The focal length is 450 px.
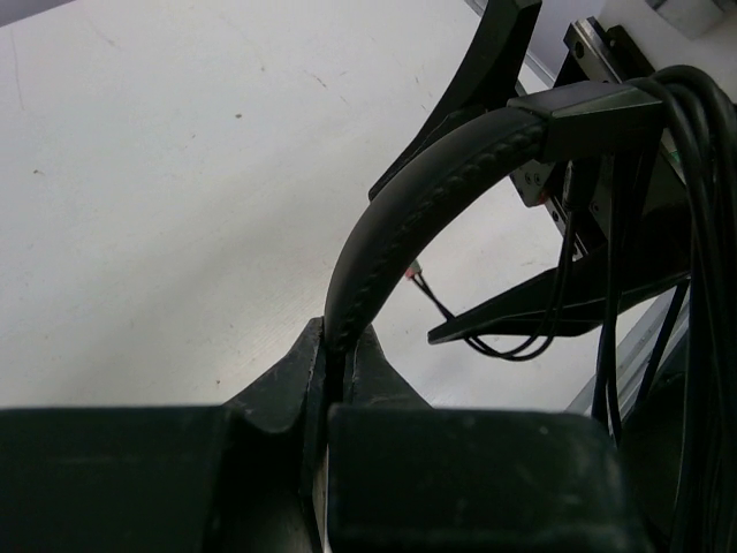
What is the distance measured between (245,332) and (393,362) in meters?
0.149

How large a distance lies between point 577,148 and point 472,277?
415 mm

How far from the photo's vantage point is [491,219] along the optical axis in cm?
53.7

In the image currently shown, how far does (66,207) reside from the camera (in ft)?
1.409

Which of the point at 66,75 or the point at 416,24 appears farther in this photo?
the point at 416,24

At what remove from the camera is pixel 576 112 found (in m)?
0.095

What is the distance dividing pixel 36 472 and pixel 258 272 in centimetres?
42.9

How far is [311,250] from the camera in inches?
18.65

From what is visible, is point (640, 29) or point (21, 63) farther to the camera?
point (21, 63)

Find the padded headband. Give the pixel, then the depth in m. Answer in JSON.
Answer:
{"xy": [428, 186], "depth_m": 0.100}

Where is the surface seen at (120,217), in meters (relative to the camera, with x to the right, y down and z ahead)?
(-0.234, -0.062, 0.439)

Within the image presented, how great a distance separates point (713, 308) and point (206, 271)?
41.0 cm

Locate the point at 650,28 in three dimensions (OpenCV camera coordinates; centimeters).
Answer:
(9.7, -8.5, 15.0)

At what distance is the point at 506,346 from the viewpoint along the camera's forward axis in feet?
1.609

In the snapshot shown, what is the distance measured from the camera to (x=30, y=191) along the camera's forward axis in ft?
1.400

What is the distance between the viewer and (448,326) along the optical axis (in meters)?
0.210

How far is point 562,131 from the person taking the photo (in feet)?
0.318

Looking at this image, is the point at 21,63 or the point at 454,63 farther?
the point at 454,63
